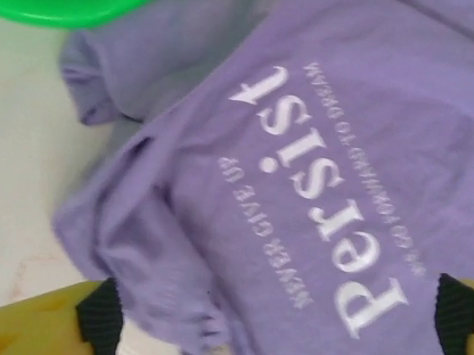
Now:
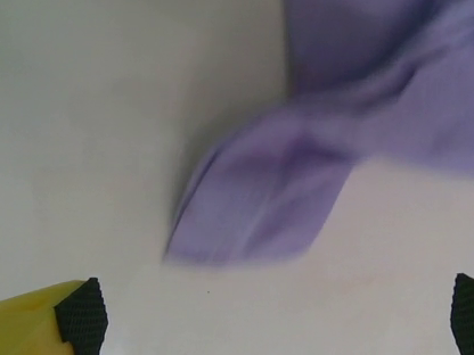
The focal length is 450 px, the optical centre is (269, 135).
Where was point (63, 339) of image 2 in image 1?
on the gripper
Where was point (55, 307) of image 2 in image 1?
on the gripper
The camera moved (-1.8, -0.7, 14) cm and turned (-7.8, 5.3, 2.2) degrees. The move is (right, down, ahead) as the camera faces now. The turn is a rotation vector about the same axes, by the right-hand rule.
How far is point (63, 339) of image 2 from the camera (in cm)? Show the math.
Match in image 1: it moves with the camera, so can't triangulate
Depth ≈ 7.8 cm
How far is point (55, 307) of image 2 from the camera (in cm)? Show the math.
Match in image 1: it moves with the camera, so can't triangulate
Depth ≈ 7.7 cm
